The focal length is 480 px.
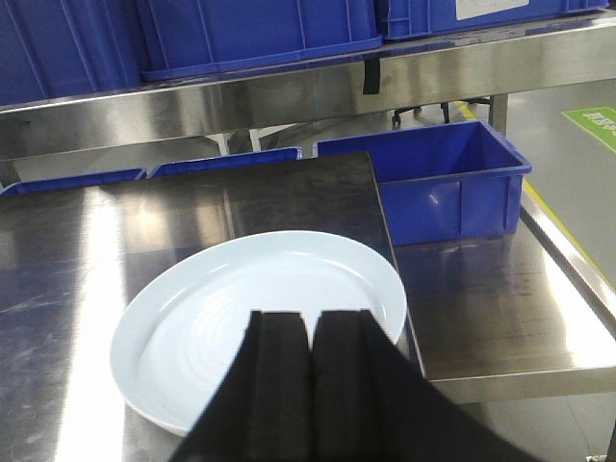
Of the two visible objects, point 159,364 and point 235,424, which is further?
point 159,364

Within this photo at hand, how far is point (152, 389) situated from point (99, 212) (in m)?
0.30

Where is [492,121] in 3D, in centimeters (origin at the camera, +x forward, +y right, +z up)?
(110.7, 42.2, 21.9)

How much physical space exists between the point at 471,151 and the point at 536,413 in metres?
0.69

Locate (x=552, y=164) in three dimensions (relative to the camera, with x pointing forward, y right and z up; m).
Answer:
(2.292, 1.160, 0.252)

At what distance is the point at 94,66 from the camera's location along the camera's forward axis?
0.60 meters

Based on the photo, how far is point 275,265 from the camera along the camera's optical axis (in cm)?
37.3

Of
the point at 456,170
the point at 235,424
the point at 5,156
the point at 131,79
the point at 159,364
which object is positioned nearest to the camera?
the point at 235,424

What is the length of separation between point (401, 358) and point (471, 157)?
133.1cm

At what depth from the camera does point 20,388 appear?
0.30 meters

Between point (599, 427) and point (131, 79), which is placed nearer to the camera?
point (131, 79)

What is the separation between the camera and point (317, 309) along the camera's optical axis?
324 millimetres

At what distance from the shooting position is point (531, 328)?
85.6cm

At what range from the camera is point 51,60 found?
59.4cm

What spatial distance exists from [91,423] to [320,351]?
0.23 m

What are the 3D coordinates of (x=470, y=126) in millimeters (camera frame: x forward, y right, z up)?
(1291, 433, 243)

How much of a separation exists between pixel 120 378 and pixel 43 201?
381 mm

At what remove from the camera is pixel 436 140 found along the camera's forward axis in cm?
132.2

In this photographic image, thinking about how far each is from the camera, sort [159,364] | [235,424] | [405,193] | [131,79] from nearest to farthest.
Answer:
[235,424], [159,364], [131,79], [405,193]

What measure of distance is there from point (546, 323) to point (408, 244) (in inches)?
15.28

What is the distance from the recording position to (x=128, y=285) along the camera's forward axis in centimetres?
39.0

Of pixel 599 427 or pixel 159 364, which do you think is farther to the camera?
pixel 599 427

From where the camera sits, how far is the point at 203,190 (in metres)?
0.54
